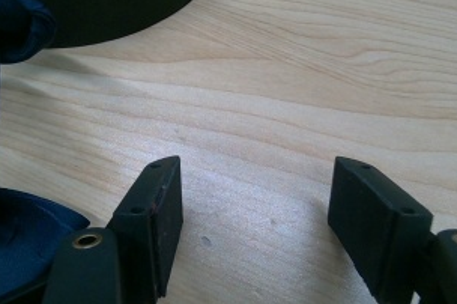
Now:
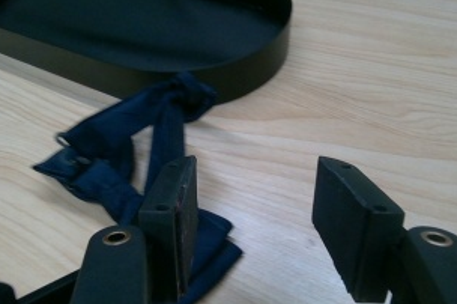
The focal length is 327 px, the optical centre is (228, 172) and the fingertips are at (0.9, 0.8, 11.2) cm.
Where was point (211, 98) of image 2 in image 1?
[44, 22]
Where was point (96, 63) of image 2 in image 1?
out of view
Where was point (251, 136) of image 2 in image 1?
[145, 84]
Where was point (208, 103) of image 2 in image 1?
[40, 30]
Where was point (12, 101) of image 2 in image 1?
out of view
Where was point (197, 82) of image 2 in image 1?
out of view
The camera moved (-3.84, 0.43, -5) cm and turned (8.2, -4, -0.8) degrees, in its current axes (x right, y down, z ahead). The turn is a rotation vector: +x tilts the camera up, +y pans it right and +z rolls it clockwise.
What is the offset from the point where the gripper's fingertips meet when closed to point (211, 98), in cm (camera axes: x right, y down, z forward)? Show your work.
Same point in image 1: (44, 22)
Lens distortion: small
Without the rotation = (44, 22) rotated by (-8.2, 4, 0.8) degrees = (83, 77)
Parallax in x = 83 − 211 = -128 px
Pixels from centre = 83 − 228 = -145 px
Depth = (focal length × move right − pixels from centre × move ahead) / parallax = (327 × (-3.84) − (-145) × (-5)) / (-128) = (-1255.68 − 725) / (-128) = -1980.68 / (-128) = 15.5 cm
Right of the camera = (x − centre x) × depth / focal length = (211 − 228) × 15.5 / 327 = -0.8 cm
Down from the camera = (y − centre y) × depth / focal length = (98 − 172) × 15.5 / 327 = -3.5 cm
From the fingertips = (right, down, depth) − fingertips = (-0.8, -3.5, 15.5) − (0.9, 0.8, 11.2) = (-1.7, -4.3, 4.3) cm
If I closed now, would that point be between the fingertips? no
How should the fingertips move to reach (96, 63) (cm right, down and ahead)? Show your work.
Same point in image 1: out of view, so can't triangulate
Depth by eye ≈ 20.3 cm
Right of the camera = (x − centre x) × depth / focal length = (96 − 228) × 20.3 / 327 = -8.2 cm
Down from the camera = (y − centre y) × depth / focal length = (63 − 172) × 20.3 / 327 = -6.8 cm
From the fingertips = (right, down, depth) − fingertips = (-8.2, -6.8, 20.3) − (0.9, 0.8, 11.2) = (-9.1, -7.6, 9.1) cm
If I closed now, would that point be between the fingertips? no
